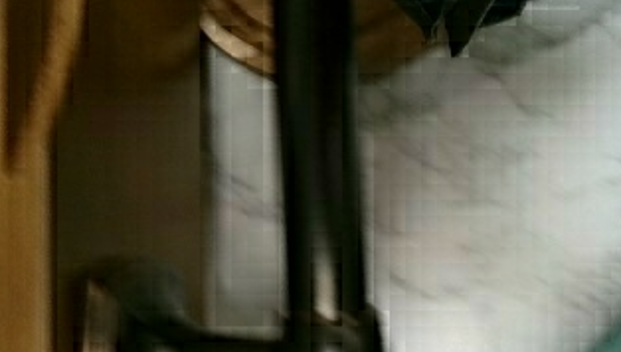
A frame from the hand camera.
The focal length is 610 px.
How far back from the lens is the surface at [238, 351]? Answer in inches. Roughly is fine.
6 inches or so.
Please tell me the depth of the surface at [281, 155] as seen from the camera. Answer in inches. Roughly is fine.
6 inches or so.
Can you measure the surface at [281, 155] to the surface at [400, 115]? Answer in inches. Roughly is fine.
~4 inches
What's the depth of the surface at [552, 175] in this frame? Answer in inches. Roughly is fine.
9 inches, roughly.
